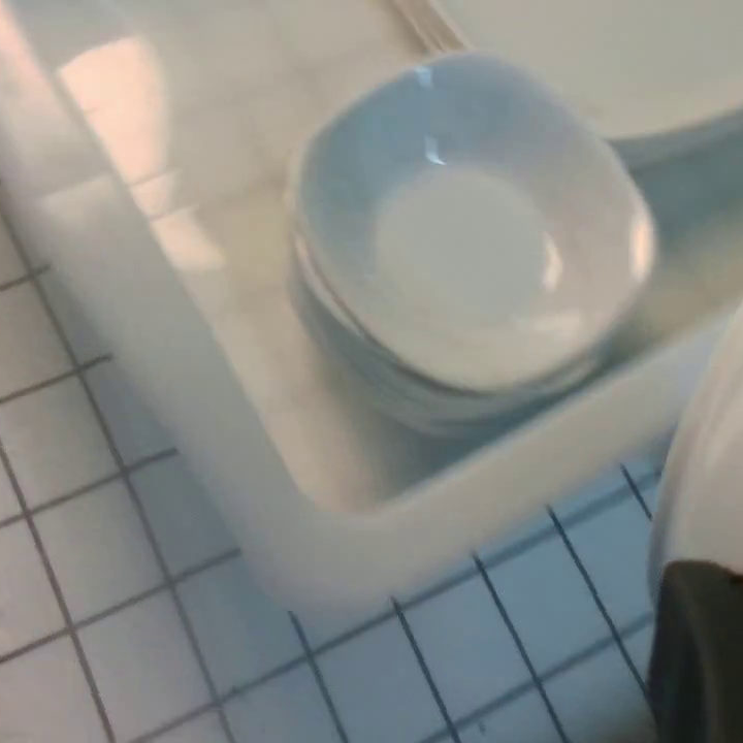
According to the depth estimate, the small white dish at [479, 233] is 0.38m from the camera.
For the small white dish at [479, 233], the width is 0.14m.
